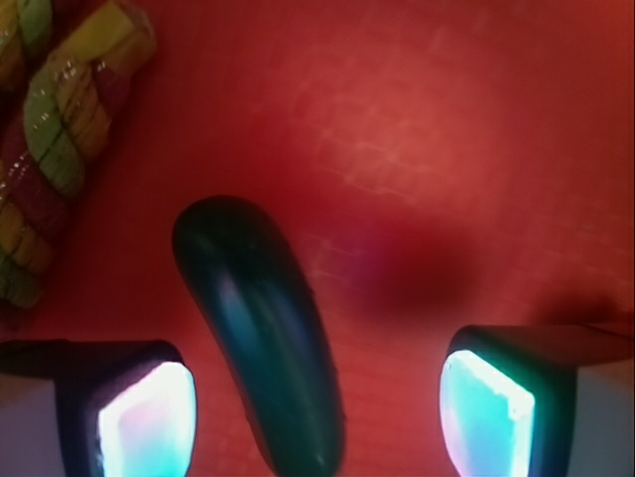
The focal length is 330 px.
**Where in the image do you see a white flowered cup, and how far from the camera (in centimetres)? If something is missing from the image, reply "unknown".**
unknown

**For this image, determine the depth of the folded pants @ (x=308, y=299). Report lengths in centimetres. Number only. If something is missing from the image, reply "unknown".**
unknown

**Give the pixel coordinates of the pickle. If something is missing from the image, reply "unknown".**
(x=265, y=333)

